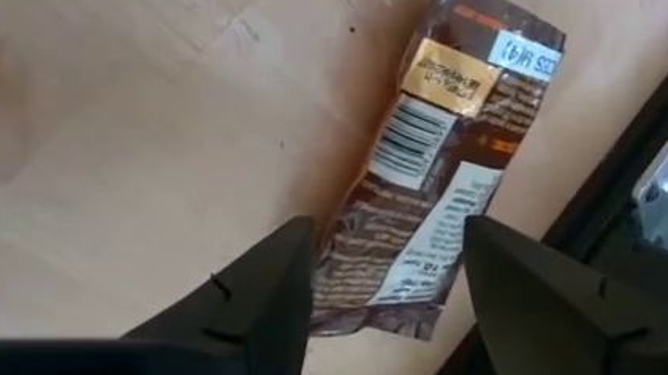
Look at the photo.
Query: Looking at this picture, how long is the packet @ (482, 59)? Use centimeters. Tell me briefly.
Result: At full length, the packet @ (482, 59) measures close to 11cm.
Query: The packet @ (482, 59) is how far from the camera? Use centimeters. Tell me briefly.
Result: Measured from the camera, the packet @ (482, 59) is 14cm away.
